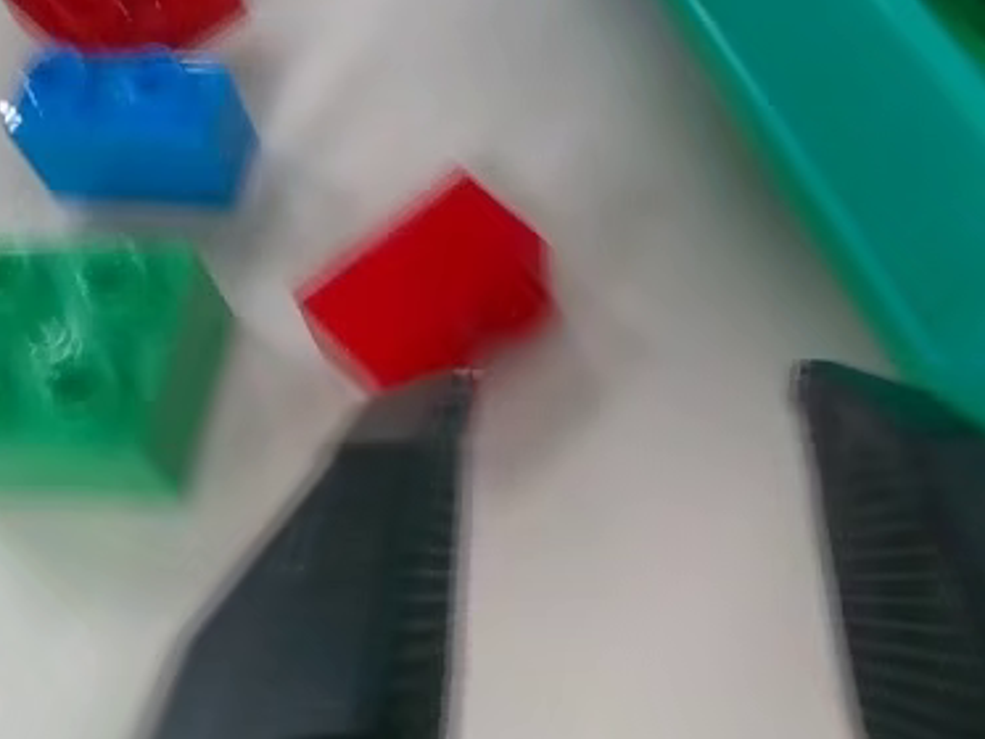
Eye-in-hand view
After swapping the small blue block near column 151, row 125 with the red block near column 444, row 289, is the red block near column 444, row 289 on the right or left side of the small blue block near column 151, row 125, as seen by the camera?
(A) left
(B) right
A
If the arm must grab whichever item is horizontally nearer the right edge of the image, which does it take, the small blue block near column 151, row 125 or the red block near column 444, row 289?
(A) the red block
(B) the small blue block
A
